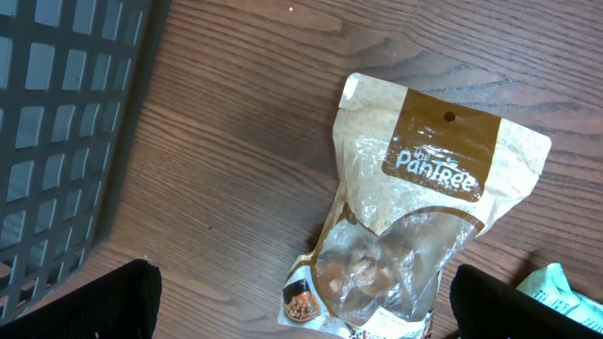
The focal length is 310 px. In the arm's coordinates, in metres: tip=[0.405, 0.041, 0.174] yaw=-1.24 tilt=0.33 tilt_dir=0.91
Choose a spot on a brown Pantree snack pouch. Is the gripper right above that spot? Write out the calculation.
Brown Pantree snack pouch: at (440, 164)
Going straight down, the gripper lands at: (338, 178)
Gap right in the picture ≈ 0.072 m
Gap up in the picture ≈ 0.018 m
Picture right, in the arm's axes = (cos(yaw), sin(yaw)) = (cos(-1.24), sin(-1.24)) = (0.325, -0.946)
Picture up, in the arm's axes = (-sin(yaw), cos(yaw)) = (0.946, 0.325)
Move = gap right × picture right + gap up × picture up = 0.072 × (0.325, -0.946) + 0.018 × (0.946, 0.325) = (0.040, -0.062) m
Target = tip + move = (0.405, 0.041) + (0.040, -0.062) = (0.445, -0.021) m
Distance to move = √(0.040² + (-0.062)²) = 0.074 m
Lined up (within 0.02 m)? 0.074 ≥ 0.02, so no
